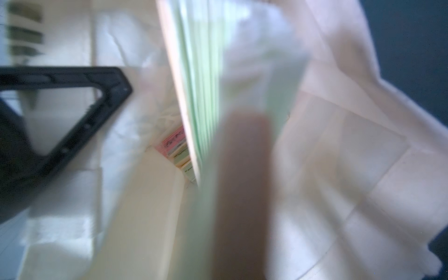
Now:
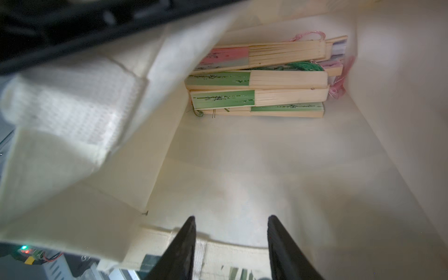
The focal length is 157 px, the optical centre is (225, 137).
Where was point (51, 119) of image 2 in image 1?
moved
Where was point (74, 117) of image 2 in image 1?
moved
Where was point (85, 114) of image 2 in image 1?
moved
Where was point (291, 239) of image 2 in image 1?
moved
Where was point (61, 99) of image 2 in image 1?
moved
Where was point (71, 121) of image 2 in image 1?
moved
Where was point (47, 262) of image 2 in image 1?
out of view
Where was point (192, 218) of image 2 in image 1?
moved
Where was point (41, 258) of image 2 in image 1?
out of view
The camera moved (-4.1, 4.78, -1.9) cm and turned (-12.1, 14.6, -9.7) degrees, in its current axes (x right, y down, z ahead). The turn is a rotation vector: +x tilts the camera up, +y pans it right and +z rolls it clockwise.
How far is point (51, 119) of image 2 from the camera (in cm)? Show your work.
Match in image 1: it moved, so can't triangulate
Depth by eye ≈ 5.5 cm
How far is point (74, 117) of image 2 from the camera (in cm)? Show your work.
Match in image 1: it moved, so can't triangulate
Depth by eye ≈ 5.8 cm
